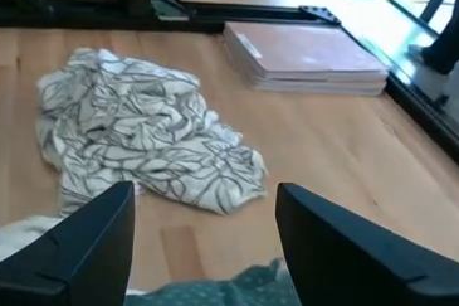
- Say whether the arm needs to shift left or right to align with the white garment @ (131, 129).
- left
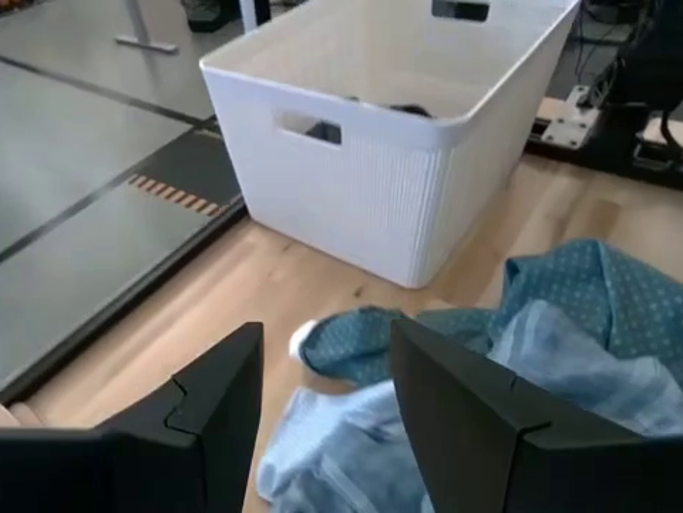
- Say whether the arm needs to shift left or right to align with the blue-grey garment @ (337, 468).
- right
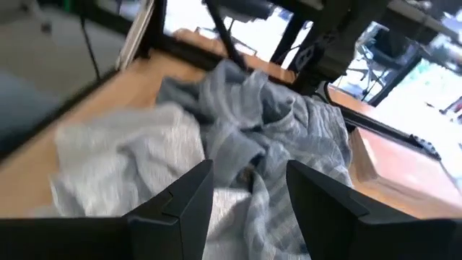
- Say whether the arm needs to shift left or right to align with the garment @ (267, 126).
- right
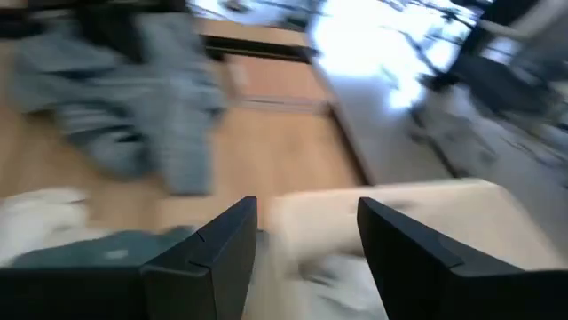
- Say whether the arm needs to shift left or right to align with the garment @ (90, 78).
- left
